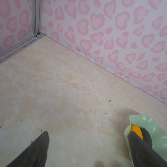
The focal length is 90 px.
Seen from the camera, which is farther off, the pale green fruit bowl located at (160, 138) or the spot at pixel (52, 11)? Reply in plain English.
As for the pale green fruit bowl located at (160, 138) and the spot at pixel (52, 11), the farther away is the spot at pixel (52, 11).

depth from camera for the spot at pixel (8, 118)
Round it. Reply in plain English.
Seen from the camera, the spot at pixel (8, 118) lies at a depth of 26 centimeters.

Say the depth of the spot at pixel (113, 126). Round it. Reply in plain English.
The distance between the lens and the spot at pixel (113, 126) is 37 centimeters.

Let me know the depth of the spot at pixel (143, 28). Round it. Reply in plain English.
The range from the camera to the spot at pixel (143, 28) is 43 centimeters.

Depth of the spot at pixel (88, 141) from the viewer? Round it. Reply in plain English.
Along the camera's viewing axis, the spot at pixel (88, 141) is 30 centimeters out.

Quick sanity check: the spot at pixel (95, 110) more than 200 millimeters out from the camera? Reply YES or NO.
YES

